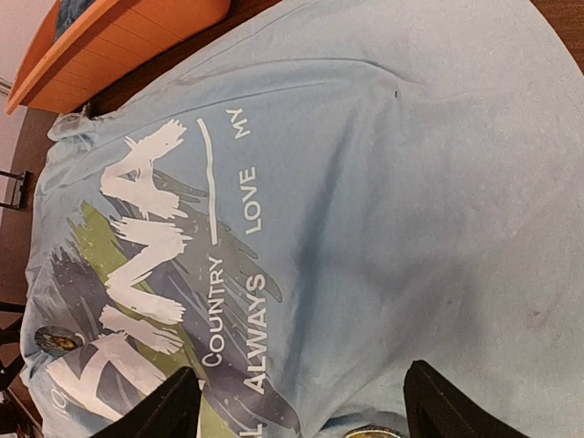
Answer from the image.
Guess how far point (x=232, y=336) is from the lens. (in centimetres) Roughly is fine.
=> 17 cm
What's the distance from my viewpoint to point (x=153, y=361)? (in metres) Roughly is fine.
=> 0.16 m
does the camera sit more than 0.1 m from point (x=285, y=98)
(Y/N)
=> Y
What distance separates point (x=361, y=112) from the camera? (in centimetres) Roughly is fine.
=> 17 cm
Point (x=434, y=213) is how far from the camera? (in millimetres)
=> 146 mm
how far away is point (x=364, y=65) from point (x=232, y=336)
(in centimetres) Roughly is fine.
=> 19 cm
